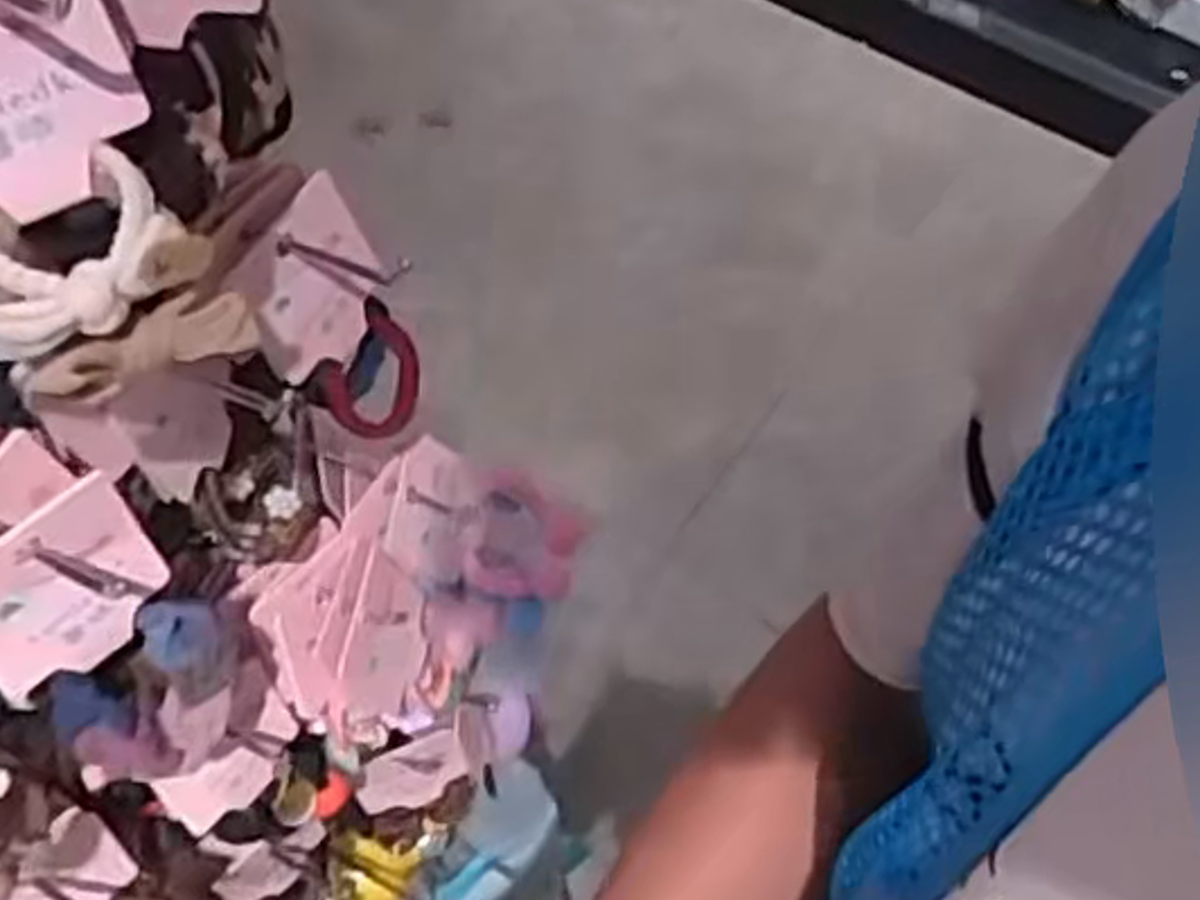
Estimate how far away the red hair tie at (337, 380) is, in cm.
46.1
